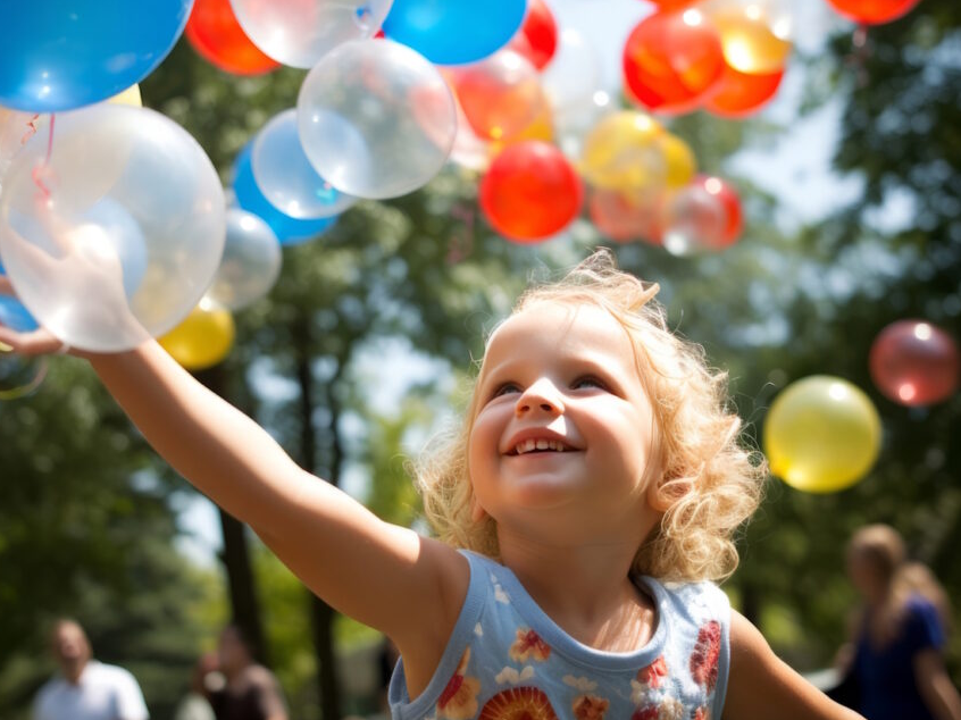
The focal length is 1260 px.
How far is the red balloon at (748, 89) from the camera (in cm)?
542.2
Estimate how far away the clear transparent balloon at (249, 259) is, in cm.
450.4
